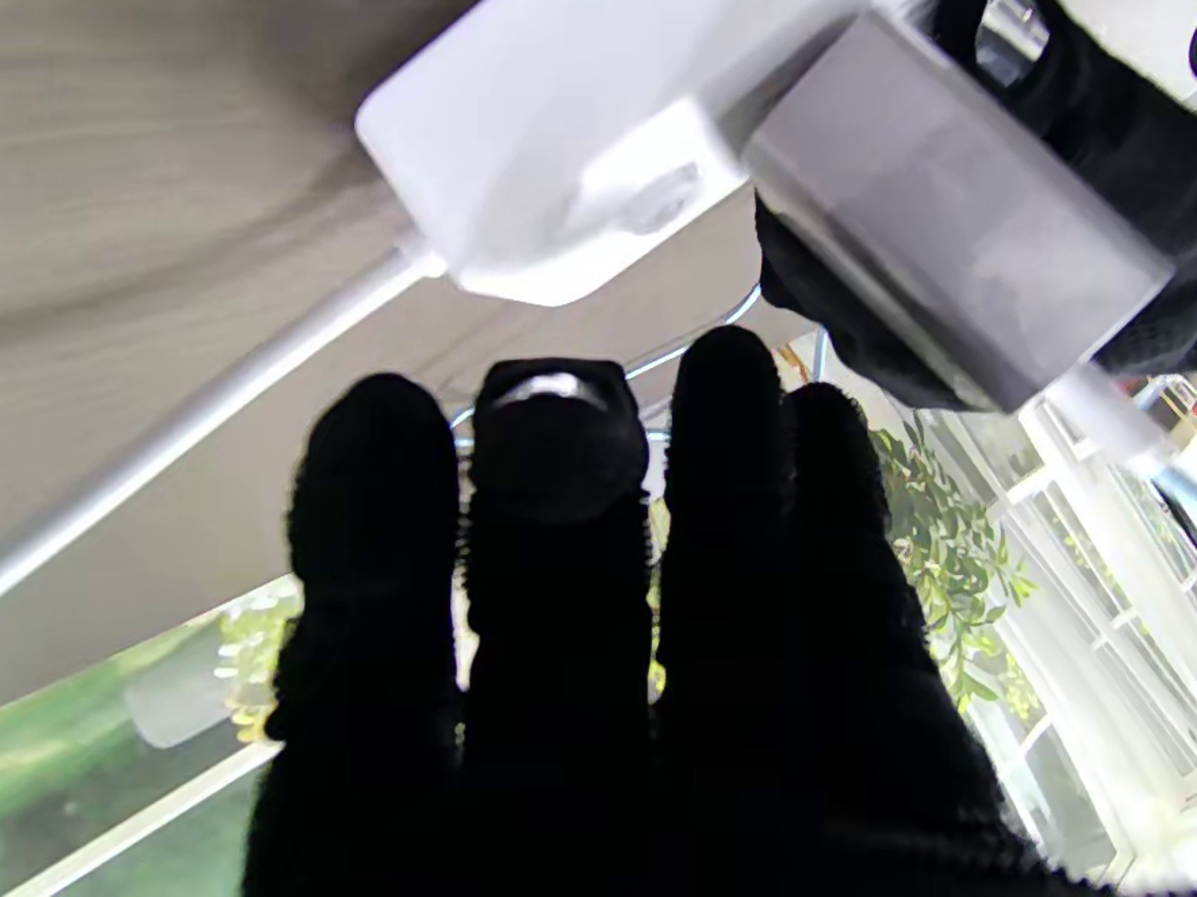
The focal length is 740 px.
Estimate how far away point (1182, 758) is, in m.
0.999
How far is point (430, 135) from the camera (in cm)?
10.8
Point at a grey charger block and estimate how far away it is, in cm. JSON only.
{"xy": [983, 252], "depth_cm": 10.8}
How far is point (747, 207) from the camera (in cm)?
27.6
